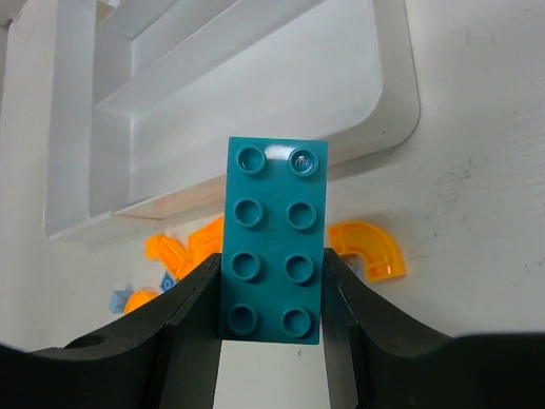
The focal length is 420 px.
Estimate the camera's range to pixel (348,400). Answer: Around 7.6cm.
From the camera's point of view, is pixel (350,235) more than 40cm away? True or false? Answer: False.
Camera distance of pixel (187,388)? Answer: Around 8.8cm.
